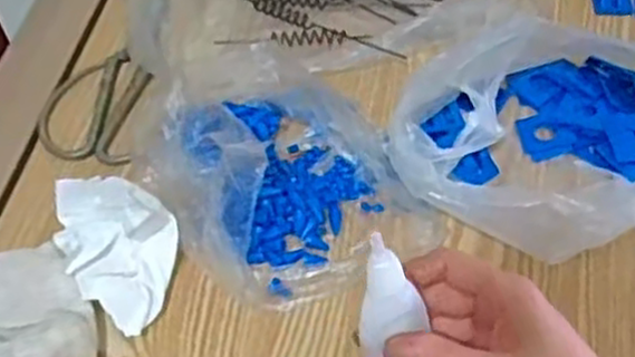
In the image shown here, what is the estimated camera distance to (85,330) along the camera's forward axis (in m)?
0.511

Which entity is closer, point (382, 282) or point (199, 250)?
point (382, 282)

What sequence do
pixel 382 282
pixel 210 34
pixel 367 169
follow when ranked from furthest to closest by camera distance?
1. pixel 210 34
2. pixel 367 169
3. pixel 382 282

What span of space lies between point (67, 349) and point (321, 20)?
13.30 inches

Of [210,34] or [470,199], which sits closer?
[470,199]

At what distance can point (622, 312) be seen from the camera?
1.721 feet

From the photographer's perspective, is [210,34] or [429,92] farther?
[210,34]

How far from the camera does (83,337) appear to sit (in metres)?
0.508

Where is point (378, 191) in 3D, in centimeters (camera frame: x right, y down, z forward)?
(4.4, 0.9, 58.0)

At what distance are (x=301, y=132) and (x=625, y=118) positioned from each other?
247mm

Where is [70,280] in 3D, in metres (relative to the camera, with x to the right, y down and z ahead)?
(-0.149, 0.063, 0.532)

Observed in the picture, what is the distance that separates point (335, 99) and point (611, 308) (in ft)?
0.790

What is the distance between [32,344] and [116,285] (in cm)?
6.2

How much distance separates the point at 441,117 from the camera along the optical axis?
2.020 feet

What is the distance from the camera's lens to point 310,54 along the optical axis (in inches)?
26.43

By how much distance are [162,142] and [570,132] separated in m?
0.298

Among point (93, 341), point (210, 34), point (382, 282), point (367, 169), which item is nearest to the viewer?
point (382, 282)

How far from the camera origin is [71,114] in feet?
2.138

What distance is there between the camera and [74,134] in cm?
63.8

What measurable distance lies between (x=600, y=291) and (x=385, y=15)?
0.303 m

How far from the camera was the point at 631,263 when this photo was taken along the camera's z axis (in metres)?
0.541

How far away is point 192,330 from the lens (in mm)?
536

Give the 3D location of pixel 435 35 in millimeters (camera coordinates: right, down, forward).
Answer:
(98, -118, 666)
